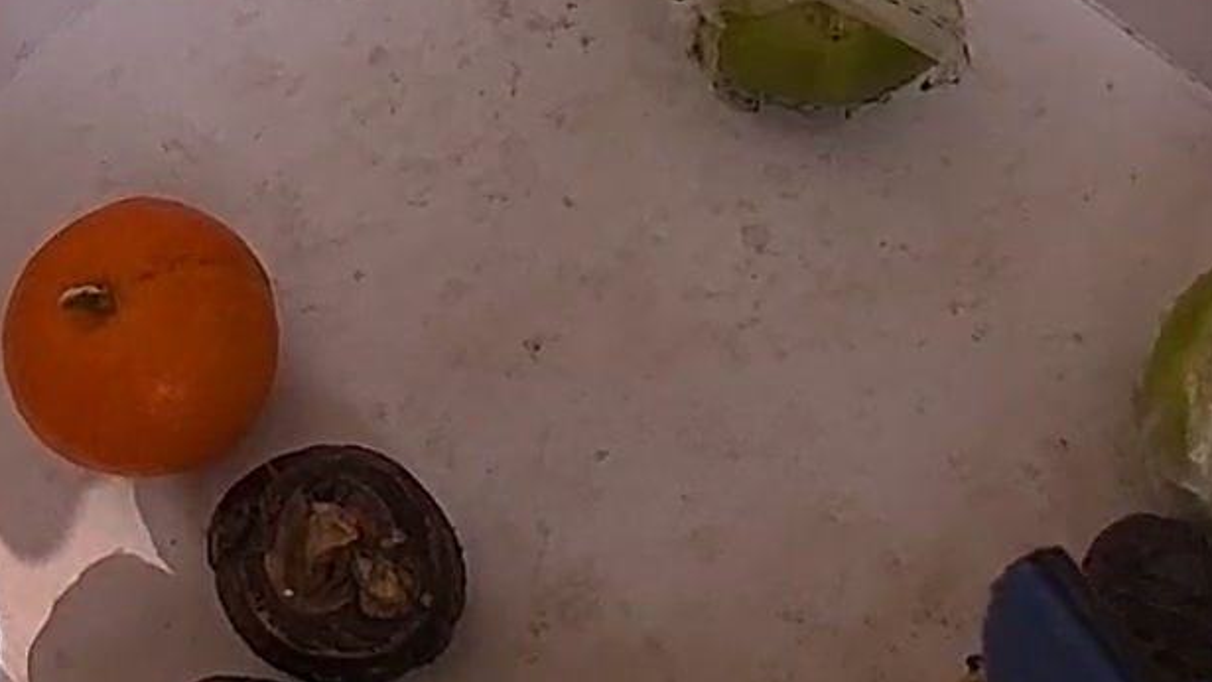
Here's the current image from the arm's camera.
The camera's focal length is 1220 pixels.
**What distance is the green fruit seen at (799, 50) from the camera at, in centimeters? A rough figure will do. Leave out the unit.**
19

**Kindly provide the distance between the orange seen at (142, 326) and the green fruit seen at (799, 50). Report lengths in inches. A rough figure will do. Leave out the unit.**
4

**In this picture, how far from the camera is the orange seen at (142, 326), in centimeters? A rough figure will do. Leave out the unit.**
17

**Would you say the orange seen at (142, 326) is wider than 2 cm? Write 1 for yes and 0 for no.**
1

